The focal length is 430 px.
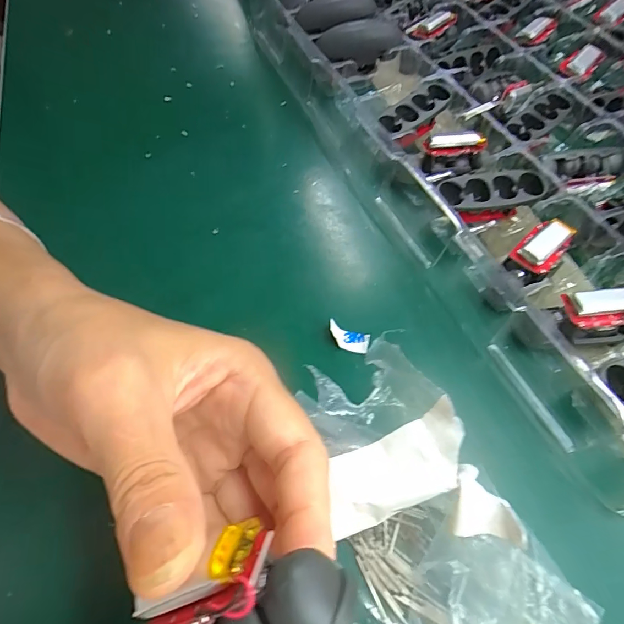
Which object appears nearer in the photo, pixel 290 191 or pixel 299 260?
pixel 299 260

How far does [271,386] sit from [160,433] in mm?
40

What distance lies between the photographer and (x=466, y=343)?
0.799 ft

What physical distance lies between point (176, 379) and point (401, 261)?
166 mm

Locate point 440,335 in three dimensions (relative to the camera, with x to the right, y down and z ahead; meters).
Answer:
(0.074, 0.014, 0.246)

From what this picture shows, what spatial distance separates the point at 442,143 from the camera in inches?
10.43

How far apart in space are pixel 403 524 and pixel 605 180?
239 millimetres

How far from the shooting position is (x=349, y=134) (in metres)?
0.30

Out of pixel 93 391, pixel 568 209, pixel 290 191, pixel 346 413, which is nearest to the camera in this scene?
pixel 93 391

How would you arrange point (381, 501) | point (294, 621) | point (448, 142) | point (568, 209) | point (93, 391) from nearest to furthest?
point (294, 621) < point (93, 391) < point (381, 501) < point (568, 209) < point (448, 142)

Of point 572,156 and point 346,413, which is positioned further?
point 572,156

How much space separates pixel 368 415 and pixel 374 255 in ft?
0.39

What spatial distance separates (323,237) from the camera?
0.884 ft

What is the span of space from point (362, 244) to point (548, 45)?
23.8 centimetres

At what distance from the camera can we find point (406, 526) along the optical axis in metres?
0.19

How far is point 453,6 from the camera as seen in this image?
35.5 centimetres

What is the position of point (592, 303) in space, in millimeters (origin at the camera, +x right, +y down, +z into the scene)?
(135, -4, 205)

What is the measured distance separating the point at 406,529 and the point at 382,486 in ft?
0.16

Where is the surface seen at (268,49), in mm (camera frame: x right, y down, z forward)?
(-39, -234, 379)

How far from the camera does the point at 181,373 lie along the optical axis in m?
0.14

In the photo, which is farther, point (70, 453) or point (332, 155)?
point (332, 155)

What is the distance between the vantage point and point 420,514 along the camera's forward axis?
186 mm

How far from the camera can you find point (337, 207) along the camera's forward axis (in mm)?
279
